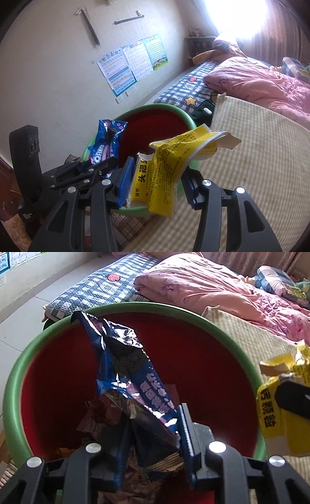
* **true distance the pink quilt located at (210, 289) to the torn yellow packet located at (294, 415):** 37.2 inches.
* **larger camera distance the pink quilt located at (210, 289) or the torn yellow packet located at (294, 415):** The pink quilt.
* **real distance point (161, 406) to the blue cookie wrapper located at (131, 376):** 1.0 inches.
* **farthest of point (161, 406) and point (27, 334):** Point (27, 334).
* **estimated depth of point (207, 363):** 9.7 inches.
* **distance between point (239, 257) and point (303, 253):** 38.3 inches.
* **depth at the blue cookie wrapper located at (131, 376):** 4.6 inches.
